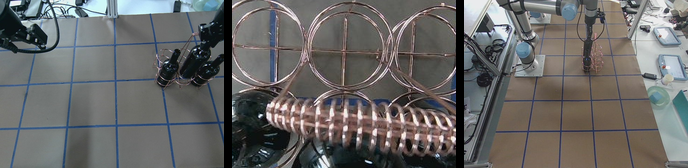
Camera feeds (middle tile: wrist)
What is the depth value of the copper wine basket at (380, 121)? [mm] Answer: approximately 130 millimeters
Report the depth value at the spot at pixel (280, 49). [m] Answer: approximately 0.448 meters
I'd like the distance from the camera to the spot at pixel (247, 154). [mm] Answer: approximately 229 millimeters
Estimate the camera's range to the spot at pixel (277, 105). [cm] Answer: approximately 13.9 centimeters
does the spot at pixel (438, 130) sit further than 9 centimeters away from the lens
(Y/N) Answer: Y
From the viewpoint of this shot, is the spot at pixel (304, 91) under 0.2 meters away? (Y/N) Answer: N
